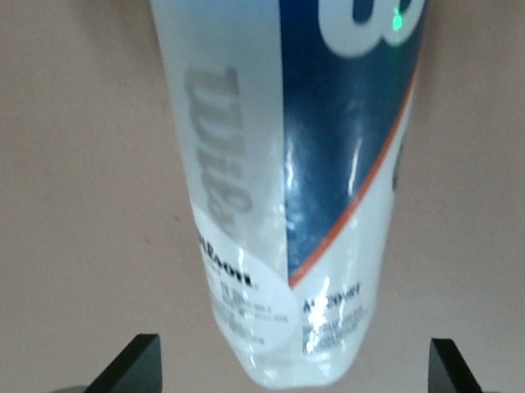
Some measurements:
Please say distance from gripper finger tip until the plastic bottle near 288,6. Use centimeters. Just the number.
12
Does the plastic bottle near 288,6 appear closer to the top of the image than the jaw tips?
yes
